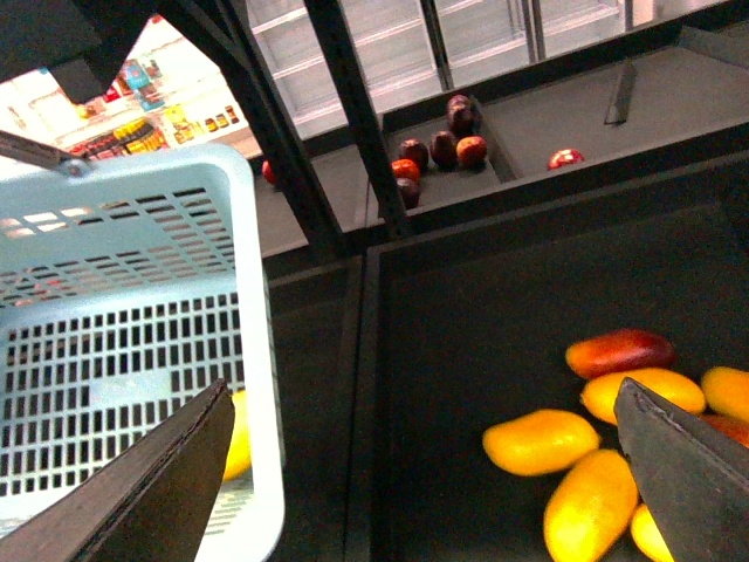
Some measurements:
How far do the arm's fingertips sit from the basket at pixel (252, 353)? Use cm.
22.6 cm
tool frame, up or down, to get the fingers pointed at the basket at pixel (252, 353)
down
